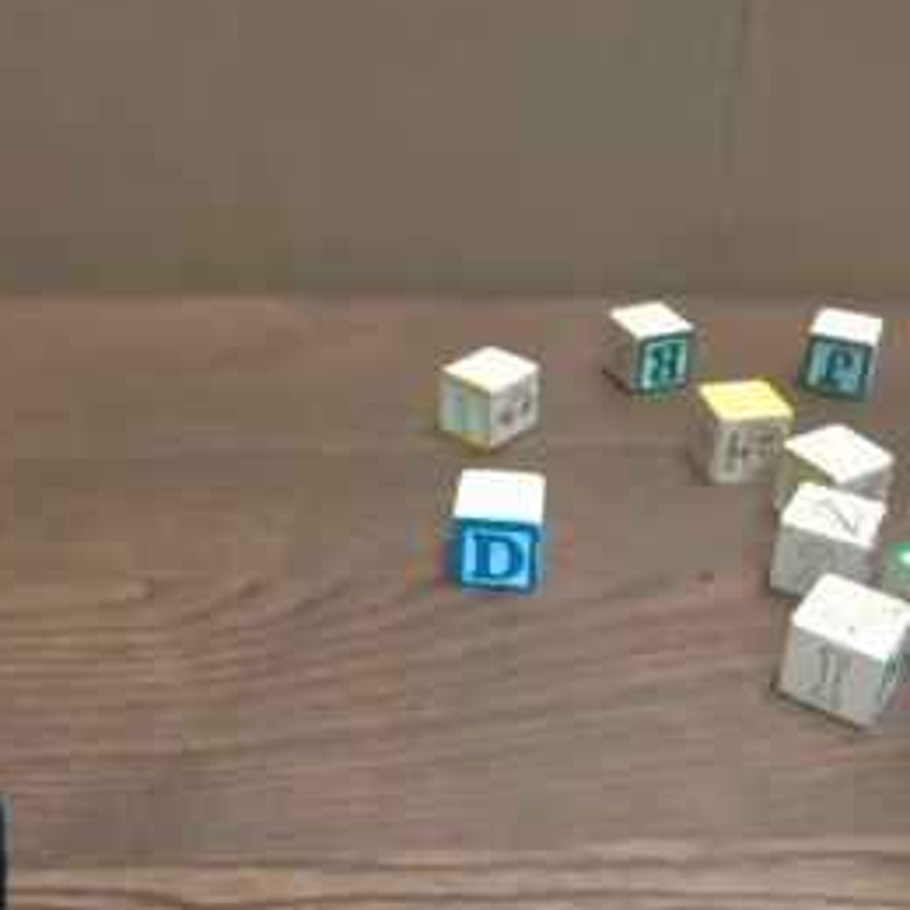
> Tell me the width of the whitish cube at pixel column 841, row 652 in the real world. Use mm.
32 mm
